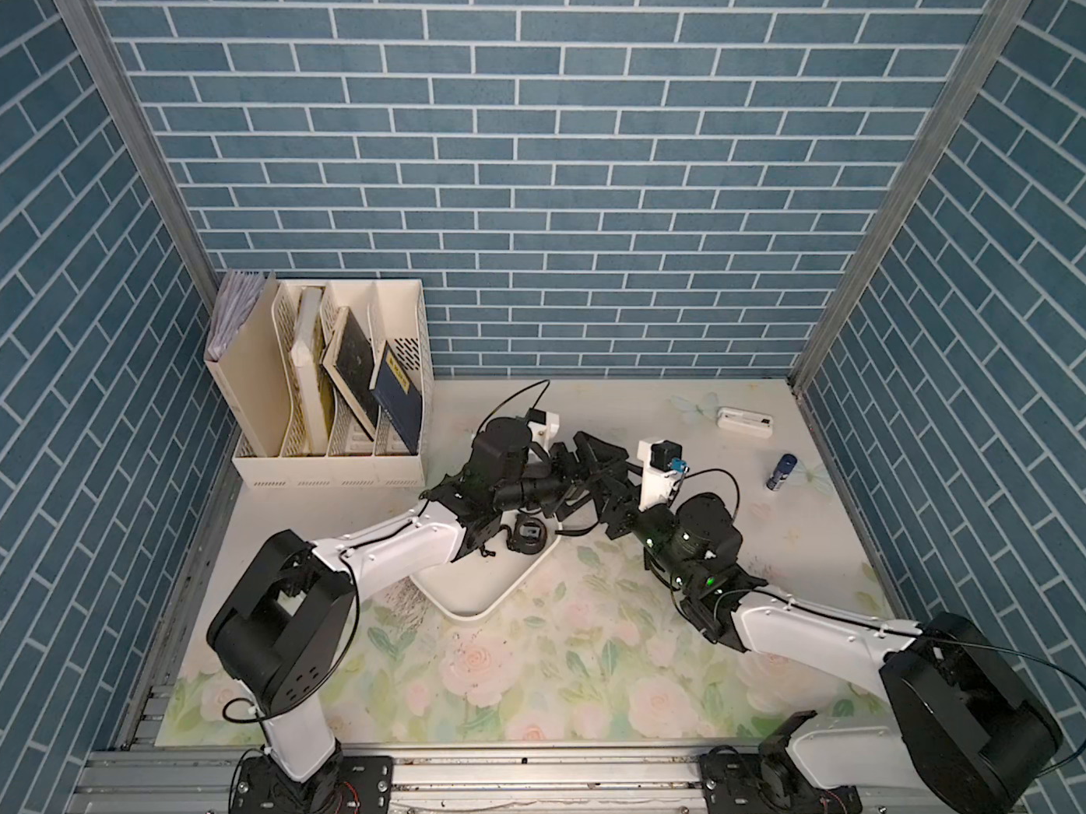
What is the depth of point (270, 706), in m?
0.458
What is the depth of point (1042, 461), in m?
0.711
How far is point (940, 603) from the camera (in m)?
0.884
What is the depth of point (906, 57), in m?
0.802
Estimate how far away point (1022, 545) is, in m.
0.735
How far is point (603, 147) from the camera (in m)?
0.891
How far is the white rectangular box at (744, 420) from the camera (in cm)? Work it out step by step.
Physical size: about 11.5 cm
Endpoints: (716, 414), (773, 427)
Size in the image = sqrt((773 - 716)^2 + (427 - 414)^2) = 58 px
Focal length: about 570 px
Depth = focal length * physical size / size in the image = 570 * 11.5 / 58 = 113.0 cm
